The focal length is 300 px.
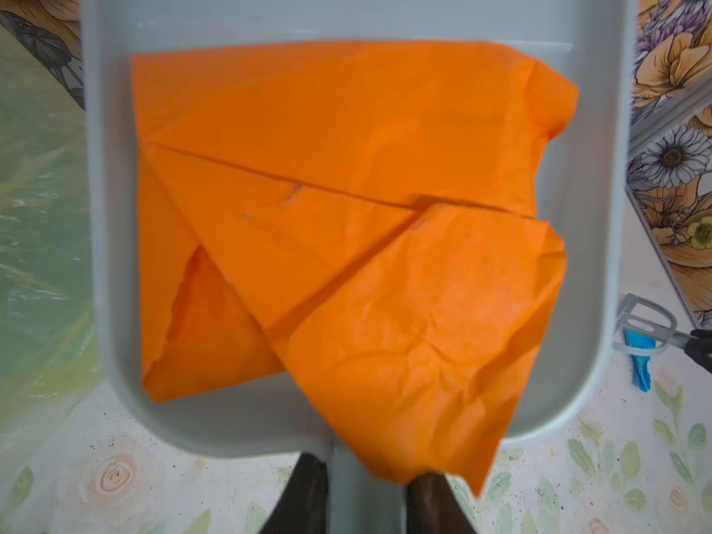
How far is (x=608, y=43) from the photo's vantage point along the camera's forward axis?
74 millimetres

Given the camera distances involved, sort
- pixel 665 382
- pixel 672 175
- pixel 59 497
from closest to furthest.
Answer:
pixel 59 497 < pixel 665 382 < pixel 672 175

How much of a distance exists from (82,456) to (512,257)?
460mm

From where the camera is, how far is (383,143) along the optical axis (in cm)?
6.7

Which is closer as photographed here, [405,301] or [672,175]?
[405,301]

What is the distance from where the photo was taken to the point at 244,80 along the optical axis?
0.07m

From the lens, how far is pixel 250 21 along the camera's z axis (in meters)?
0.09

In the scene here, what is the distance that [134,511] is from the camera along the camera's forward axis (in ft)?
1.07

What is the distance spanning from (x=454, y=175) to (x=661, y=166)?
91.5 cm

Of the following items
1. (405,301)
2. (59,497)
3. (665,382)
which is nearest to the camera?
(405,301)

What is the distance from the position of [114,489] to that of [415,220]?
1.432 feet

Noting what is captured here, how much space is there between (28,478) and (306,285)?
45.3 centimetres

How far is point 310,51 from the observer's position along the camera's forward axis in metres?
0.07

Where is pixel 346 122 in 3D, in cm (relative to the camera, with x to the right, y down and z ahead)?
(-0.2, -3.1, 6.7)

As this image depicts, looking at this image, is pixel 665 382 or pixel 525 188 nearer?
pixel 525 188

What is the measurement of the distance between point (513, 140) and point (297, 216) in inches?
2.01

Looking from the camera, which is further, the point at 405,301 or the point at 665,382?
the point at 665,382

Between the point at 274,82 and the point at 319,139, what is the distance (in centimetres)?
1.6

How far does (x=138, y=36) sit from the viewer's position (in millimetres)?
78

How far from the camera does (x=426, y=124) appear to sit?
0.219 feet

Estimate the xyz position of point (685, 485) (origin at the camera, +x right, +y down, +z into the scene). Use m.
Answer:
(0.492, 0.304, 0.438)

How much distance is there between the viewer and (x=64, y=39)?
394 millimetres

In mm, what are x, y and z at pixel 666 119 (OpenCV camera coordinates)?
(680, -302, 618)
